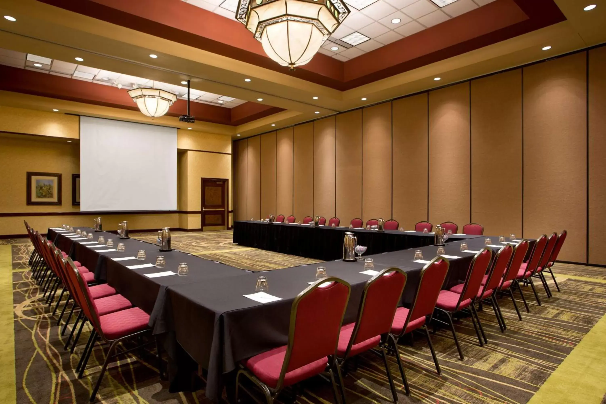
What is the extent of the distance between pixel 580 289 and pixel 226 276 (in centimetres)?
504

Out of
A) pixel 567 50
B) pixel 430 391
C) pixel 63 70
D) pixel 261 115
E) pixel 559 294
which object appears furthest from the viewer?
pixel 261 115

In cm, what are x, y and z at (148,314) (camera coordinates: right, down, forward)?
(-117, 85, 265)

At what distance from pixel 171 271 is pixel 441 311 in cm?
281

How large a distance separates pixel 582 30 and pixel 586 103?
134cm

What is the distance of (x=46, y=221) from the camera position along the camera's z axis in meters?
11.6

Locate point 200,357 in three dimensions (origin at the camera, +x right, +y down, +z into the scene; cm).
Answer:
(-57, 86, 195)

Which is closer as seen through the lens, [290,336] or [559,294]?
[290,336]

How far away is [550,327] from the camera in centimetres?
356

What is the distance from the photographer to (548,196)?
6.68 metres

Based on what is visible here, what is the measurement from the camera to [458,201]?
7941 millimetres

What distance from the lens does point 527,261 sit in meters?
4.64

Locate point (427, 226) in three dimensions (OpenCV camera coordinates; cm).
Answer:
(260, 52, 732)

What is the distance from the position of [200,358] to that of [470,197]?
727 cm

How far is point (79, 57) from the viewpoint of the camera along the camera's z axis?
260 inches

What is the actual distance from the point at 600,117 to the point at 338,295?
6.92 m

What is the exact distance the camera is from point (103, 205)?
449 inches

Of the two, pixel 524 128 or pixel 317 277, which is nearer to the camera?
pixel 317 277

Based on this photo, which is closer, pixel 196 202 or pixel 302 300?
pixel 302 300

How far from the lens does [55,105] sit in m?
10.1

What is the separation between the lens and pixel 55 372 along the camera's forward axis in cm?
263

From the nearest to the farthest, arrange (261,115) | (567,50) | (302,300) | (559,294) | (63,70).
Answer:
(302,300), (559,294), (567,50), (63,70), (261,115)

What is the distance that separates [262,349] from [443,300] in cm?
176
